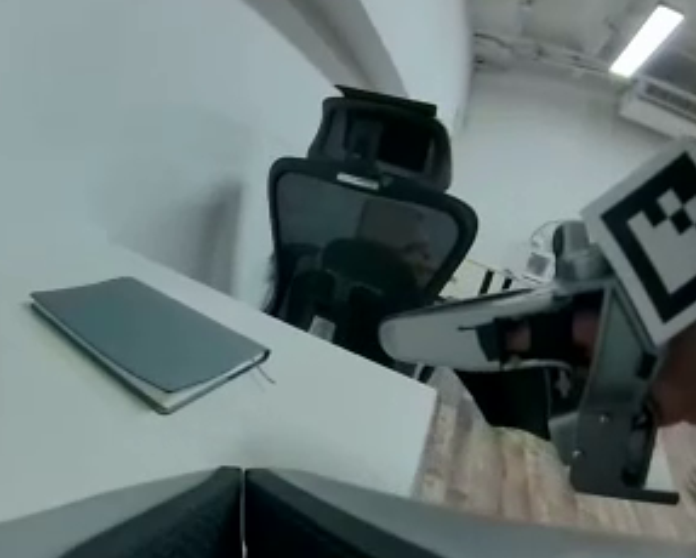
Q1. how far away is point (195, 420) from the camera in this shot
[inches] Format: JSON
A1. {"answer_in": 9.3}

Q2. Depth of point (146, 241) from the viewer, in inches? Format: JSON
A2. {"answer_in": 26.5}

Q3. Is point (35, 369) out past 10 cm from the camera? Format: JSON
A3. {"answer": true}

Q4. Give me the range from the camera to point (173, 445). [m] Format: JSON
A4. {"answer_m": 0.205}

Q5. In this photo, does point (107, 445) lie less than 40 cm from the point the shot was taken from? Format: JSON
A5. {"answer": true}

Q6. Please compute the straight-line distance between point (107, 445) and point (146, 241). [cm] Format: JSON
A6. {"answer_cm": 59.1}

